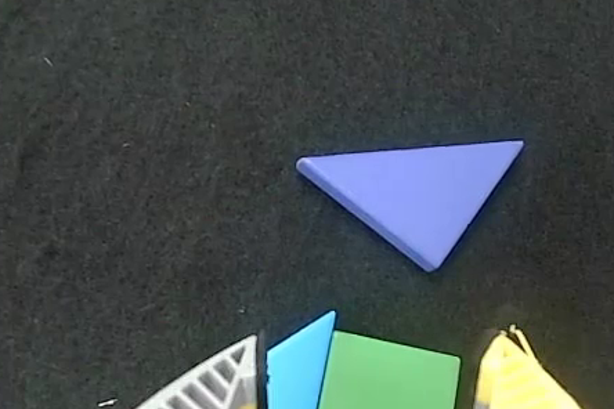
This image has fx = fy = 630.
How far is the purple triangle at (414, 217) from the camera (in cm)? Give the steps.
True span ≈ 3.2 cm
Edges: (409, 148), (418, 266)
Span in the image = √((418 - 409)² + (266 - 148)²) = 118 px
Depth = focal length · true span / span in the image = 630 · 3.2 / 118 = 17.1 cm
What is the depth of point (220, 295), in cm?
16.5
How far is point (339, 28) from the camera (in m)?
0.183
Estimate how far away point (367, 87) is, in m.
0.181
